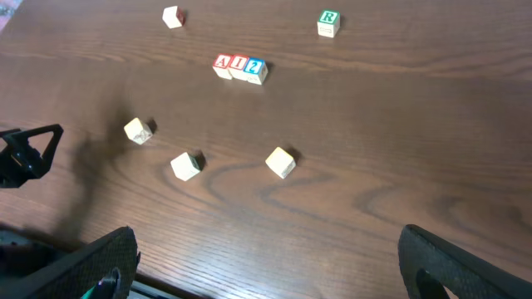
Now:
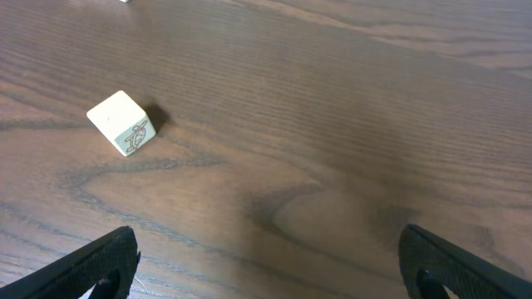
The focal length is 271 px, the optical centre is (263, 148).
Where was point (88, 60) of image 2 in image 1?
[251, 126]
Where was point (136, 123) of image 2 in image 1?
[289, 163]
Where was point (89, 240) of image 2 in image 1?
[276, 221]
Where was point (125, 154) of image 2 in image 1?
[283, 177]
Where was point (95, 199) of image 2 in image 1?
[274, 202]
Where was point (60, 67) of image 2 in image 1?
[239, 133]
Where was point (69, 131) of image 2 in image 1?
[253, 168]
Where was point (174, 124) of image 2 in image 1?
[304, 158]
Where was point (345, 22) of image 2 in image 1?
[405, 66]
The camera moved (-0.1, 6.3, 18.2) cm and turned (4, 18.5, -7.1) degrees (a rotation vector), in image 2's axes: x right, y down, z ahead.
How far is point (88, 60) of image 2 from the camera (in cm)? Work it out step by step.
Same point in image 1: (251, 126)
Lens distortion: small
Corrected for the turn = (251, 126) rotated by (-4, -18.5, 7.1) degrees = (161, 137)
Parallax in y = 137 - 60 = 77 px
Pixels from centre = 137 - 148 = -11 px
Depth = (focal length * move down - pixels from centre * move ahead) / parallax = (271 * 6.3 - (-11) * 18.2) / 77 = (1707.3 - (-200.2)) / 77 = 1907.5 / 77 = 24.8 cm
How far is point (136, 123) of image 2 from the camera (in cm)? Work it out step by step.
Same point in image 1: (289, 163)
Lens distortion: small
Corrected for the turn = (289, 163) rotated by (-4, -18.5, 7.1) degrees = (197, 180)
Parallax in x = 197 - 136 = 61 px
Pixels from centre = 197 - 263 = -66 px
Depth = (focal length * move right - pixels from centre * move ahead) / parallax = (271 * (-0.1) - (-66) * 18.2) / 61 = (-27.1 - (-1201.2)) / 61 = 1174.1 / 61 = 19.2 cm
